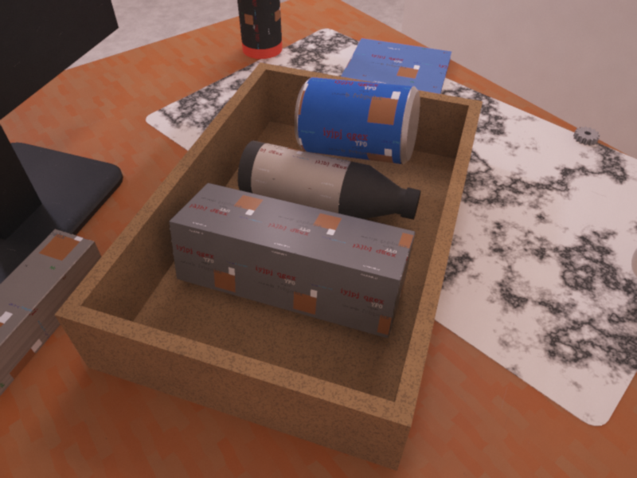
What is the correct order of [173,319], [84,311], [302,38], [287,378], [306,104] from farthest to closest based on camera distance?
[302,38] > [306,104] > [173,319] > [84,311] > [287,378]

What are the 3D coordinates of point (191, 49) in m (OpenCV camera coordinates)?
(-0.193, -0.287, 0.800)

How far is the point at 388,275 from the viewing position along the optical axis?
1.314ft

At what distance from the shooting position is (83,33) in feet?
1.930

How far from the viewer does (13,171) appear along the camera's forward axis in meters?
0.507

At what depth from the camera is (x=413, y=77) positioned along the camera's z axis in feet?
2.375

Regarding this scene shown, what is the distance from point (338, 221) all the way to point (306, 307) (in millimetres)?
78

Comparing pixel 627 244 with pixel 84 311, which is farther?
pixel 627 244

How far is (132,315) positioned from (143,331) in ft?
0.315

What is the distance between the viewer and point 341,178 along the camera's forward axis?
19.95 inches

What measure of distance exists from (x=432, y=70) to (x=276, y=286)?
0.449 metres

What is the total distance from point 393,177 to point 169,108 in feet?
1.026

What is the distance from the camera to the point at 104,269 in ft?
1.336

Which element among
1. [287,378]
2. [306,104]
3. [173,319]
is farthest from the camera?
[306,104]

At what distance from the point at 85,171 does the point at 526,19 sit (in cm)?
76.1

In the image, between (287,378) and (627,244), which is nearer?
(287,378)

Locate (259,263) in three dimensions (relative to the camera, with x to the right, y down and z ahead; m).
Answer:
(-0.048, 0.020, 0.432)

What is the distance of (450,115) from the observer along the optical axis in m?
0.578

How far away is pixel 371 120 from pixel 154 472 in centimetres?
33.8

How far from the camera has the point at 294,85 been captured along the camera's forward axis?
2.021 feet

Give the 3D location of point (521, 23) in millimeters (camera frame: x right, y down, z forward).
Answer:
(354, -377, 920)

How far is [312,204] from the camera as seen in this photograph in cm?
52.3
